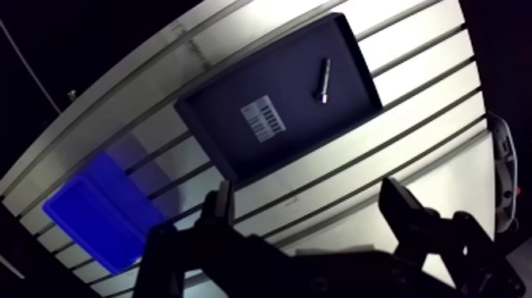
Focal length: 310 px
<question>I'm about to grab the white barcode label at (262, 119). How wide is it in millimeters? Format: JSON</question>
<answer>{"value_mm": 36}</answer>
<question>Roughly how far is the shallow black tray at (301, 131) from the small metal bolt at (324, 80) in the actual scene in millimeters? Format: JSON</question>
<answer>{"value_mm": 70}</answer>
